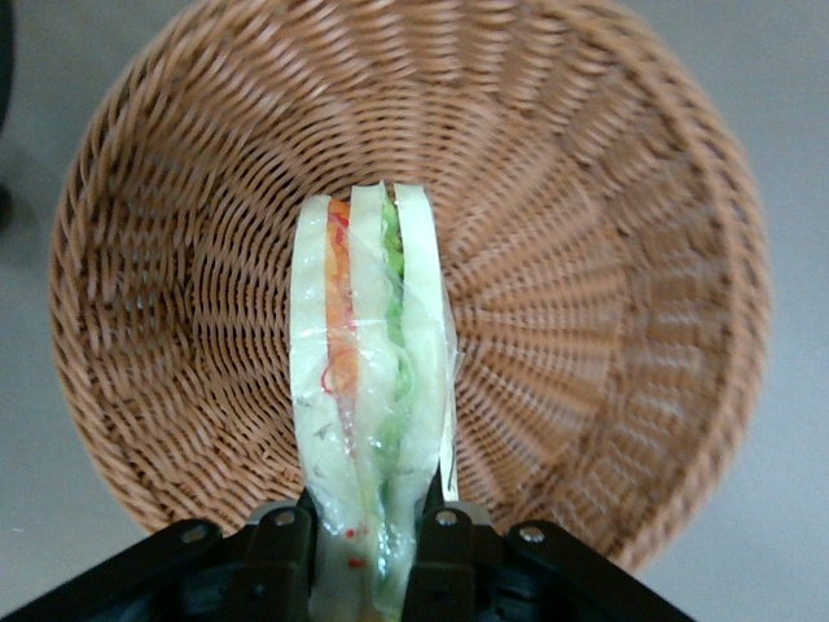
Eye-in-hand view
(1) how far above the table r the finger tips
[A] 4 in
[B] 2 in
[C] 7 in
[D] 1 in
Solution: A
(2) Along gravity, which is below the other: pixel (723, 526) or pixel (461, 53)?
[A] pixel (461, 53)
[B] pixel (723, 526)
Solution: B
